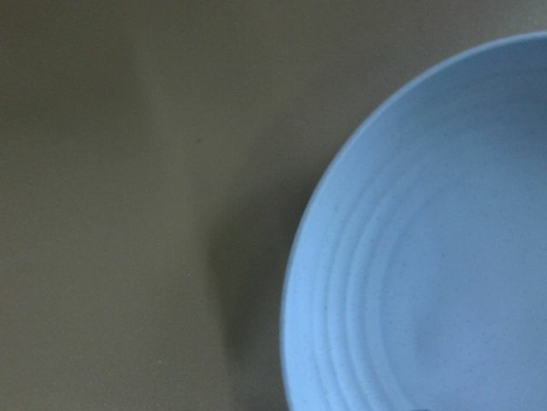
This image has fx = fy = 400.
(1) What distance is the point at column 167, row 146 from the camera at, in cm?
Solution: 17.5
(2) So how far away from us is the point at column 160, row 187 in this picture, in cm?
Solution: 17.5
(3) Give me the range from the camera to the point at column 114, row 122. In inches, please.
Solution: 6.9
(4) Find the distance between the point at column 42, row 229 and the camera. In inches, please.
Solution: 6.8
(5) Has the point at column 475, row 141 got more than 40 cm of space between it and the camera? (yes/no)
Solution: No.
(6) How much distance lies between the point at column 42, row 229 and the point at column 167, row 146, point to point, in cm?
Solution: 6.5
